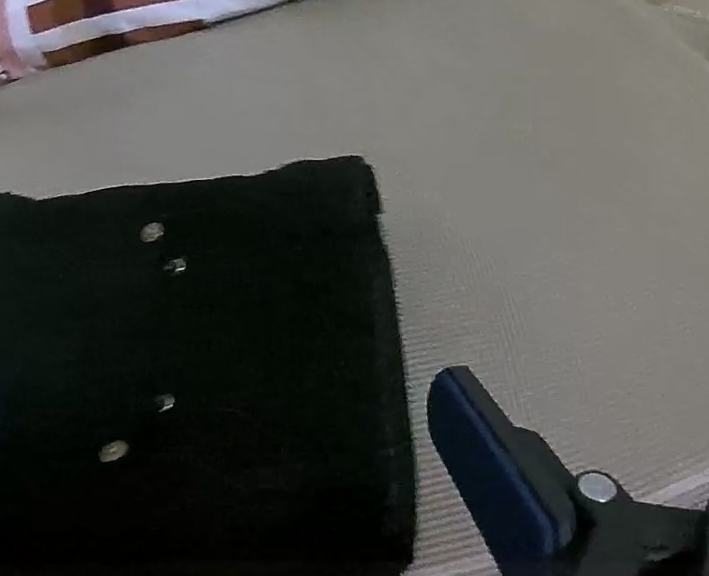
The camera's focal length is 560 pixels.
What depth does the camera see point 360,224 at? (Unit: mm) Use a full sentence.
The camera is separated from point 360,224 by 244 millimeters.
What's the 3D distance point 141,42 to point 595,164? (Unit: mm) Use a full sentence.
Between point 141,42 and point 595,164, the distance is 425 millimeters.
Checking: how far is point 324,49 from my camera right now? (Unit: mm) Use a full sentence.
Point 324,49 lies at roughly 438 millimeters from the camera.
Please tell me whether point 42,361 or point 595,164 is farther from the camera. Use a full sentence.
Comparing how far point 42,361 and point 595,164 are from the camera, the farther is point 595,164.
